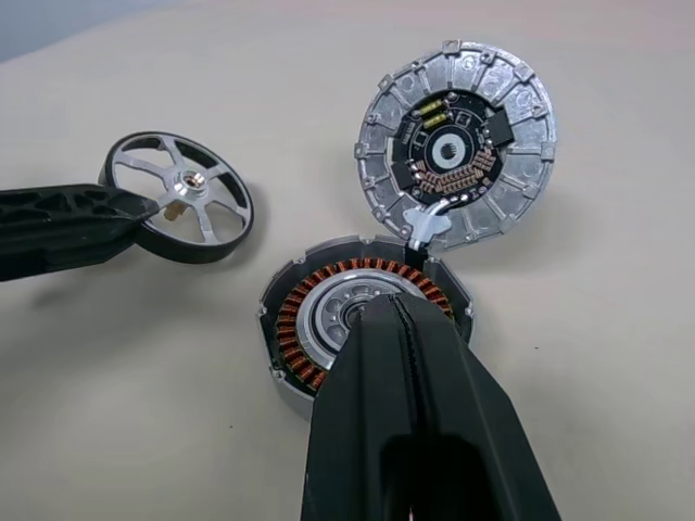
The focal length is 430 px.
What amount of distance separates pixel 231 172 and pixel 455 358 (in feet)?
0.711

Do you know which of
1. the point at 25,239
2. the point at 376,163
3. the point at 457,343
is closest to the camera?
the point at 457,343

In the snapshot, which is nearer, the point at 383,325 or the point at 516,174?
the point at 383,325

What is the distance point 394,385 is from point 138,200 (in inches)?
6.68

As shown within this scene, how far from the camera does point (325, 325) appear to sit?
0.185 m

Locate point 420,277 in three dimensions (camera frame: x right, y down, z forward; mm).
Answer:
(37, 8, 202)

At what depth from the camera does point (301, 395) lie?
0.164 meters

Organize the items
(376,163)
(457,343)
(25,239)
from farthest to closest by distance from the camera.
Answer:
(376,163), (25,239), (457,343)

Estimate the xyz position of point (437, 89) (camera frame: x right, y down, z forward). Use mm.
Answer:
(43, -77, 193)

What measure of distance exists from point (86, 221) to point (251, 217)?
0.093 meters

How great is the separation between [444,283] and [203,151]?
0.514 feet

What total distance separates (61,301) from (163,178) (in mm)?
87

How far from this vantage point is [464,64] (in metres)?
0.184

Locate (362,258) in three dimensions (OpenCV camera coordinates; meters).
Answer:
(0.010, -0.001, 0.215)

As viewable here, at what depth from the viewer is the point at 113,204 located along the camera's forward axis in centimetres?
18.4

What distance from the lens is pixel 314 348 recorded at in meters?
0.178

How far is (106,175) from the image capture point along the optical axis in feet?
0.682

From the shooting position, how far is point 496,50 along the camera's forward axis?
0.176 m

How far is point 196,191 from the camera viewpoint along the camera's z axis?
0.231 meters

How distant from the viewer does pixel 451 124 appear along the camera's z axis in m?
0.196

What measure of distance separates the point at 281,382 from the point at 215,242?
0.092 m

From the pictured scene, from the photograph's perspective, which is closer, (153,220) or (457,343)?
(457,343)

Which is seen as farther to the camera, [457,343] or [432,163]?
[432,163]
